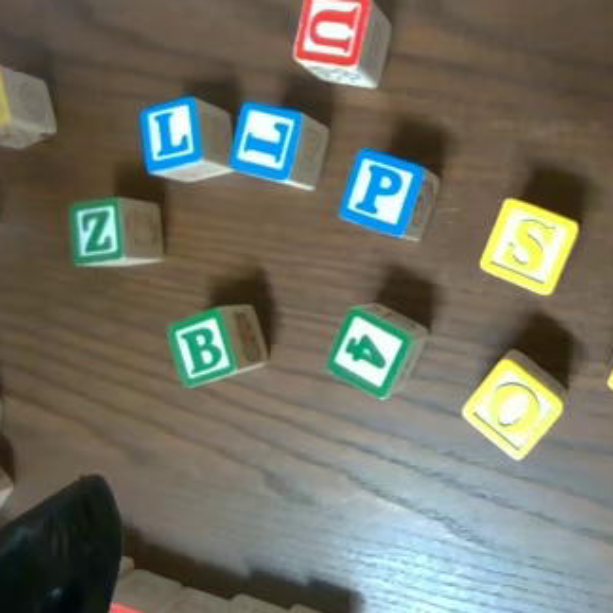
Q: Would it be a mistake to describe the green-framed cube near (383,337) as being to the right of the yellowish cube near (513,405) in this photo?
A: yes
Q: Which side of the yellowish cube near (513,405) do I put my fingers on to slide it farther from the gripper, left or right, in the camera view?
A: left
